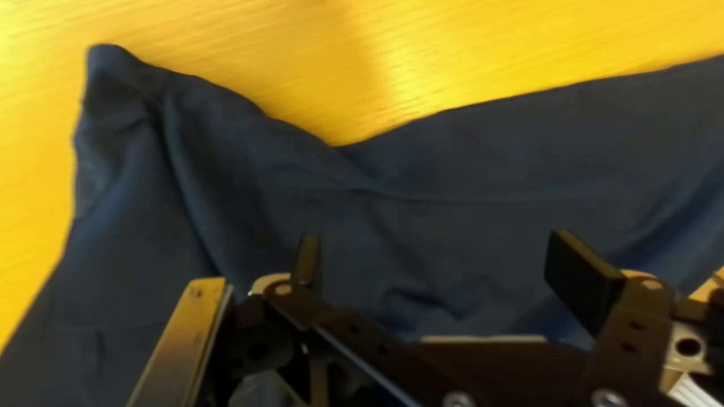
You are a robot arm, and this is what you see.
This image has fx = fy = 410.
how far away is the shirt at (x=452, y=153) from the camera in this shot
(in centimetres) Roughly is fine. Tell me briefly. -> The shirt at (x=452, y=153) has a depth from the camera of 27 cm.
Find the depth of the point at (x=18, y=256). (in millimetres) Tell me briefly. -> Relative to the camera, the point at (x=18, y=256) sits at a depth of 244 mm.
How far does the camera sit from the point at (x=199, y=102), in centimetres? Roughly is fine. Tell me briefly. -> Along the camera's viewing axis, the point at (x=199, y=102) is 24 cm out.
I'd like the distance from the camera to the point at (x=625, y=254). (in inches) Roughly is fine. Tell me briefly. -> The estimated depth of the point at (x=625, y=254) from the camera is 12 in.
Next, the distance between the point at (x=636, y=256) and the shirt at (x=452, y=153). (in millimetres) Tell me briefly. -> Measured in 3D, the distance from the point at (x=636, y=256) to the shirt at (x=452, y=153) is 160 mm.
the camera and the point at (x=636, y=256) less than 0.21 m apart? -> nope
